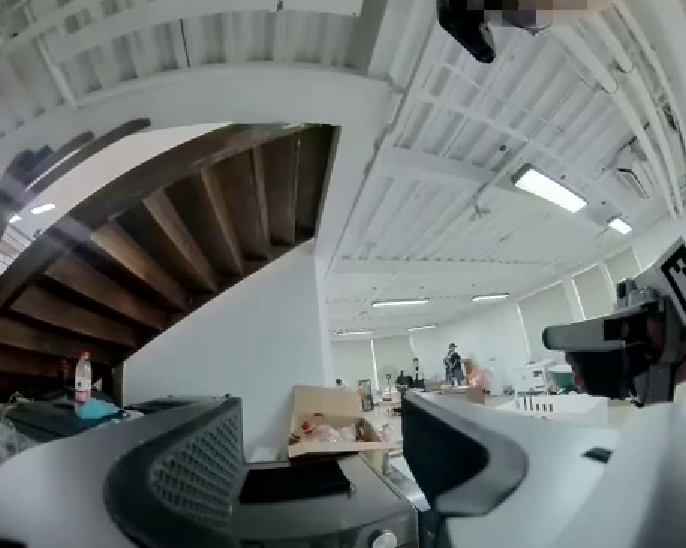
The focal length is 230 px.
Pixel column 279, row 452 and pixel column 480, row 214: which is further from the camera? pixel column 480, row 214
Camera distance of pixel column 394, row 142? 1.43 m
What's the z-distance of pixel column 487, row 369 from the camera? 5.36 m
